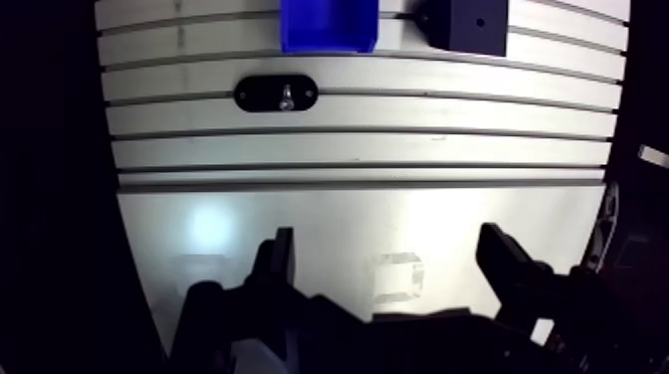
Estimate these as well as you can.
### What is the distance between the camera and the desk at (349, 149) (centimeters)? Just the number.
50.4

### Compute the depth of the small bolt at (286, 95) in camera coordinates. [centimeters] Just the number.
43.4

### hey which is further back, the spot at (433, 283) or the black holder at (257, 93)
spot at (433, 283)

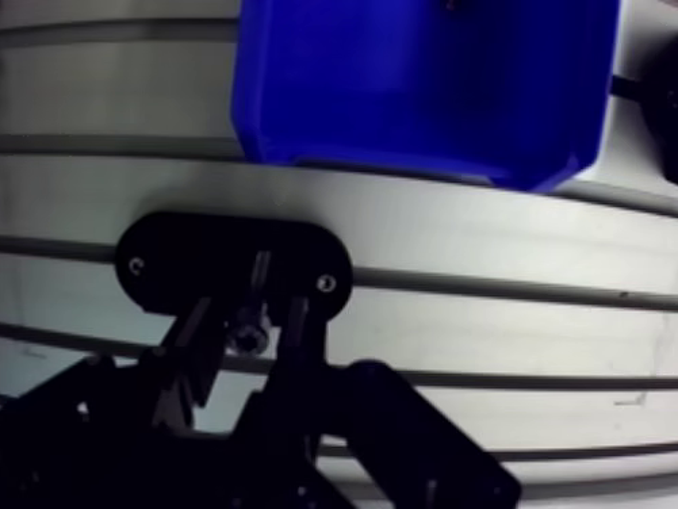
### What is the distance between the camera and the spot at (533, 90) (centimeters)? Just the number.
16.5

### Compute the depth of the spot at (501, 71) in camera coordinates. [centimeters] Just the number.
18.9

### hey which is further back, the spot at (571, 463) or the spot at (163, 398)
spot at (571, 463)

